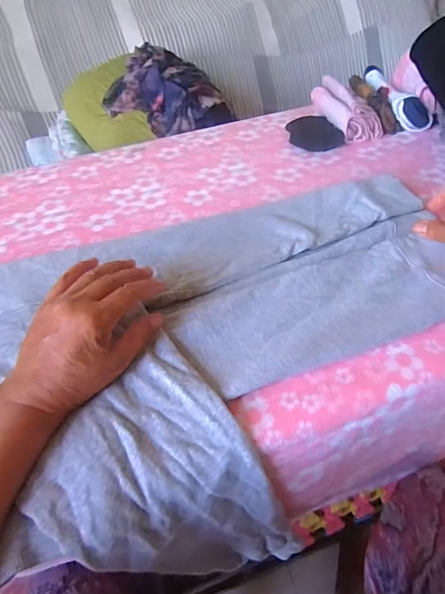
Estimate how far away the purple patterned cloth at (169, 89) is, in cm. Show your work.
Endpoints: (126, 64), (236, 119)
True size: about 29.6 cm
Apparent size = sqrt((236 - 126)^2 + (119 - 64)^2) = 123 px
Focal length: about 390 px
Depth = focal length * true size / apparent size = 390 * 29.6 / 123 = 93.9 cm
